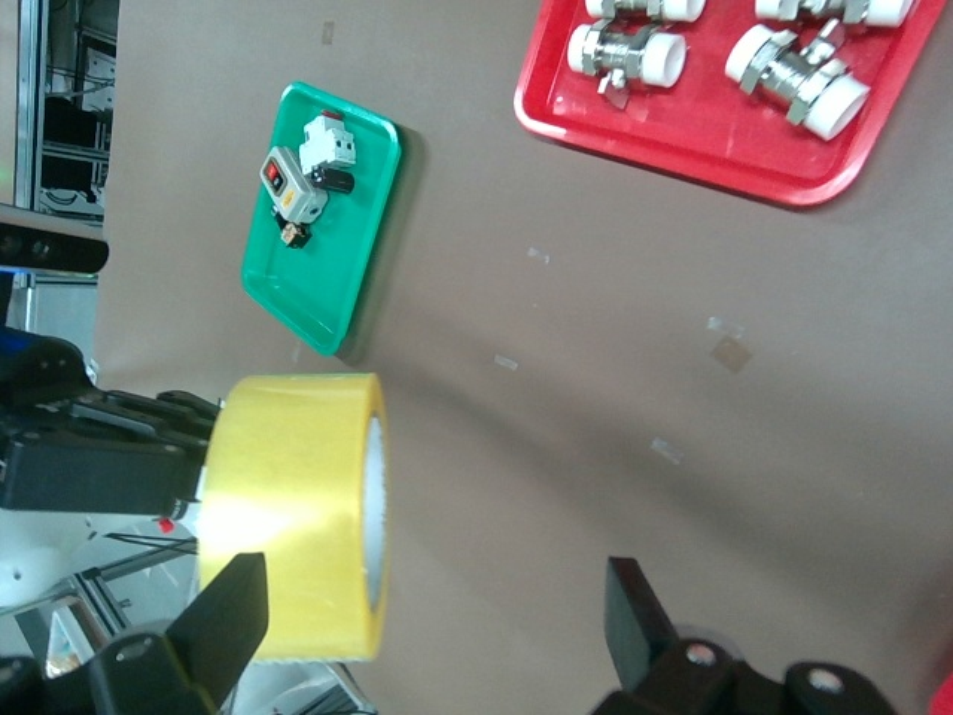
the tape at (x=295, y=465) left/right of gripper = left
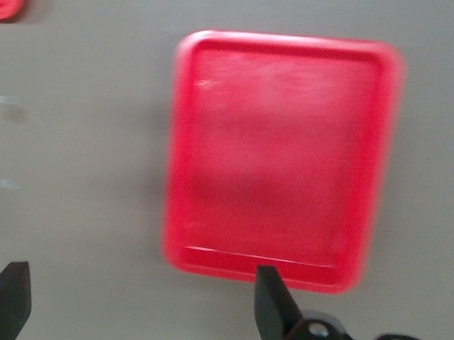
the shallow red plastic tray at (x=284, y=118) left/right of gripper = right
